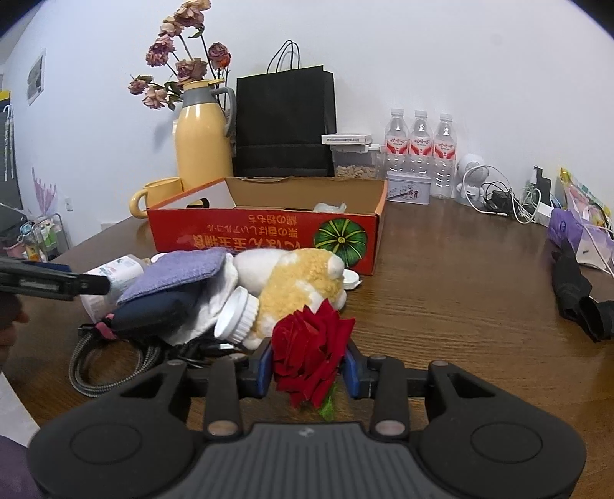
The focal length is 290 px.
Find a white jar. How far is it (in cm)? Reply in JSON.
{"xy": [236, 317], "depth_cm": 18.4}
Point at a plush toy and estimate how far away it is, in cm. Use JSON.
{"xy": [303, 284], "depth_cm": 20.3}
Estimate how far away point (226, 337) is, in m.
0.190
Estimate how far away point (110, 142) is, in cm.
93.7
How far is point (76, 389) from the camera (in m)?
0.164
